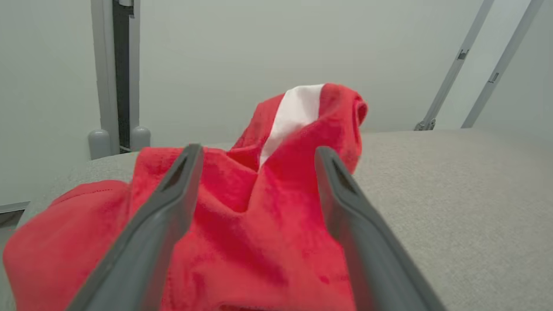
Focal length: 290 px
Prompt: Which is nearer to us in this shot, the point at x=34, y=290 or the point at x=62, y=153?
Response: the point at x=34, y=290

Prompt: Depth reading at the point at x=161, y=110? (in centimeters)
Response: approximately 60.9 cm

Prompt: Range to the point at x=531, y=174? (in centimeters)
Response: approximately 48.3 cm

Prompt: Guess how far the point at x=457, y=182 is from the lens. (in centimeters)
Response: approximately 41.1 cm

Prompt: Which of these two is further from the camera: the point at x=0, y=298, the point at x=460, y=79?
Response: the point at x=460, y=79

